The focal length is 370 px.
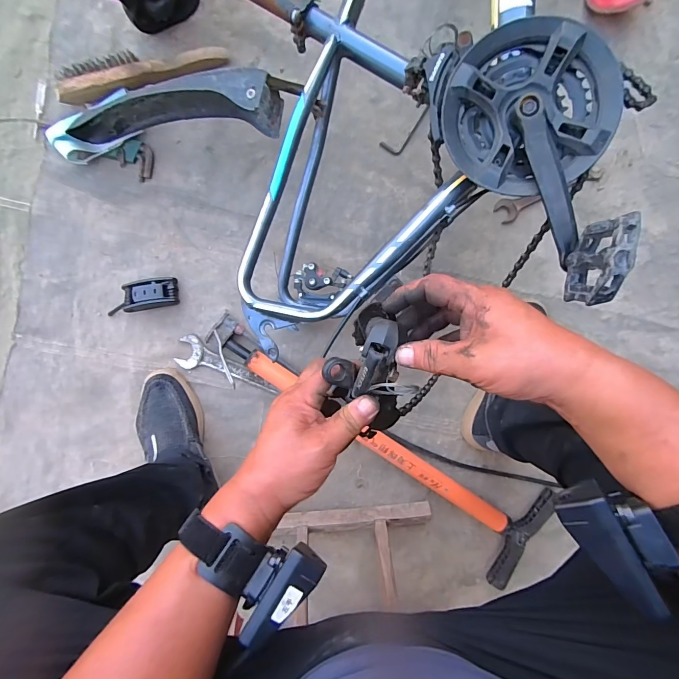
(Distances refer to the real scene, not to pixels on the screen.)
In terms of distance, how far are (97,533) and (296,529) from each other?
35.4 cm

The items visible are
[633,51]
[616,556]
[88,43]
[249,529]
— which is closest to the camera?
[616,556]

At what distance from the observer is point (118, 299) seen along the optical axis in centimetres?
60.8

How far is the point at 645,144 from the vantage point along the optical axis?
0.647m

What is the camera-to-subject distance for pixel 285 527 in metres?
0.661

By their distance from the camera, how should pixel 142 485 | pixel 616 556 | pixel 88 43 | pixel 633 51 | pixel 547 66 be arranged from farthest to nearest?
pixel 633 51 > pixel 88 43 > pixel 142 485 > pixel 547 66 > pixel 616 556

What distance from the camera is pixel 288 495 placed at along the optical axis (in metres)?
0.280

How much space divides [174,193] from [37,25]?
0.304 meters

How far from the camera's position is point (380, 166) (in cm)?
62.9

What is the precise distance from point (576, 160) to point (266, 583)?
1.633 ft

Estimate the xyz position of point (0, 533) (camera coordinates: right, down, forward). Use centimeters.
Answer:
(-28.5, 16.4, 31.1)

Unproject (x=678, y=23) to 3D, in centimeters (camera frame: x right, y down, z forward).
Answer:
(57.5, -53.5, 62.6)

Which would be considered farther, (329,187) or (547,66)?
(329,187)

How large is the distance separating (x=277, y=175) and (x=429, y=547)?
0.673 meters

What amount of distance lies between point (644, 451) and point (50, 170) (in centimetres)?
80.0

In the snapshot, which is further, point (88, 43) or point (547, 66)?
point (88, 43)

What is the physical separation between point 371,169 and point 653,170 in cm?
49.2

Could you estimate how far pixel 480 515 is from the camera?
2.147 feet

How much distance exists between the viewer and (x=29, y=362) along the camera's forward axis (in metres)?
0.618

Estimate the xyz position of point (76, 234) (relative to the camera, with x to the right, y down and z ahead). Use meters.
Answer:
(-0.429, -0.171, 0.602)

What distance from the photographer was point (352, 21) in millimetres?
464

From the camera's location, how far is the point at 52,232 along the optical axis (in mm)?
595

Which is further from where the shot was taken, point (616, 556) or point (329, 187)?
point (329, 187)
